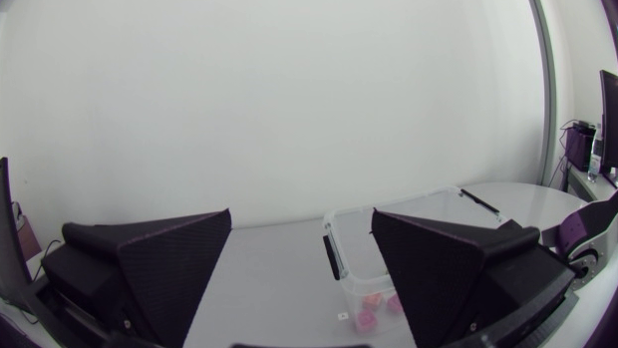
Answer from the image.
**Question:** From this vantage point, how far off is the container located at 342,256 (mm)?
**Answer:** That's 283 mm.

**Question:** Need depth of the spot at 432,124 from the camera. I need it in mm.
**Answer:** Depth: 666 mm.

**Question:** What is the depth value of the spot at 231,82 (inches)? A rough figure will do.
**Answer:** About 22 in from the camera.

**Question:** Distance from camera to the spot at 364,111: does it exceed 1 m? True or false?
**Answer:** False

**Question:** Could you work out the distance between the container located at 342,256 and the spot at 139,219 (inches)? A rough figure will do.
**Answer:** They're about 30 in apart.

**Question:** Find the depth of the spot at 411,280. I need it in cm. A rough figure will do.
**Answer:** Depth: 7 cm.

